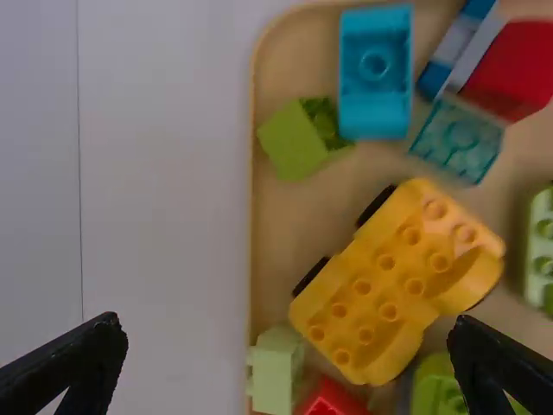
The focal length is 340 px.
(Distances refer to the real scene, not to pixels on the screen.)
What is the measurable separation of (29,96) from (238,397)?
25.8 cm

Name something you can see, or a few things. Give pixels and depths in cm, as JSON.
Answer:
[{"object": "light blue block", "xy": [375, 73], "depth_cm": 16.1}, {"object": "yellow car", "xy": [389, 277], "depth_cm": 16.0}, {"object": "pale green block", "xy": [274, 372], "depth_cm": 16.9}, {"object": "teal block", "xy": [458, 137], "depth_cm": 15.3}]

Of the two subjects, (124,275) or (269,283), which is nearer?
(269,283)

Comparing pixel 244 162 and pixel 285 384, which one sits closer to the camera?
pixel 285 384

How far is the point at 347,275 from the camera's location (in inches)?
6.48

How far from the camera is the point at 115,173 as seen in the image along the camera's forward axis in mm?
228

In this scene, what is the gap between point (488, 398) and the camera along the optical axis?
0.080m

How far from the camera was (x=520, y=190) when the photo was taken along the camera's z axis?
0.166 metres

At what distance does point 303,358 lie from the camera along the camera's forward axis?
195 millimetres

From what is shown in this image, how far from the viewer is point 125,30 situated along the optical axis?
0.223 m

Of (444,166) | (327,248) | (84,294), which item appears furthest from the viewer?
(84,294)

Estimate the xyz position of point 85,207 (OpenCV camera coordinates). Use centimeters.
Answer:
(-13.9, -0.2, 23.6)

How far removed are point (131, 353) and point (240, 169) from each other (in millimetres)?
149

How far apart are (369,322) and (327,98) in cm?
11.8

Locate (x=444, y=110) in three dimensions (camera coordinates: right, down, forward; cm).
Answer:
(7.4, -4.6, 15.4)

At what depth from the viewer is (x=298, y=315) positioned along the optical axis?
0.170 m

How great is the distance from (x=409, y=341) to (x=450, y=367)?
0.029 metres

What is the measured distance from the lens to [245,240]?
20.3cm
